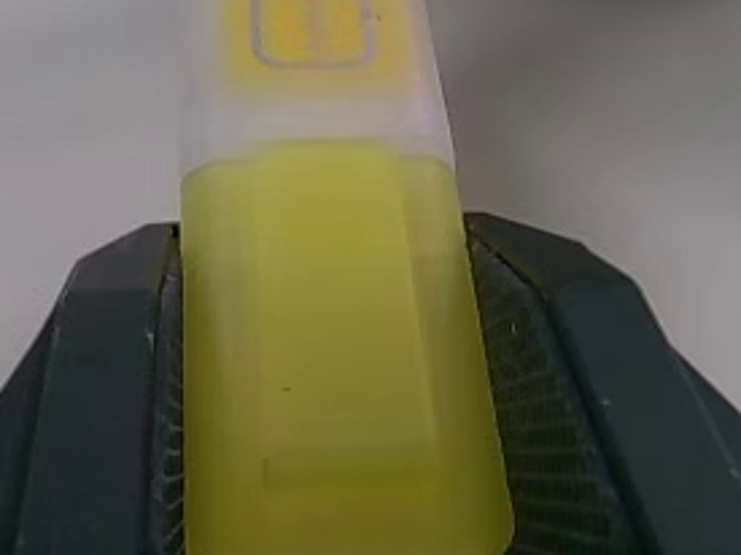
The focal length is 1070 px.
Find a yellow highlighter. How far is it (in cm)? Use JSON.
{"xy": [343, 453], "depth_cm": 7.7}
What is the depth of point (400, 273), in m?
0.085
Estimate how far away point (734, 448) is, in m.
0.063
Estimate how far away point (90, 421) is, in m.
0.067
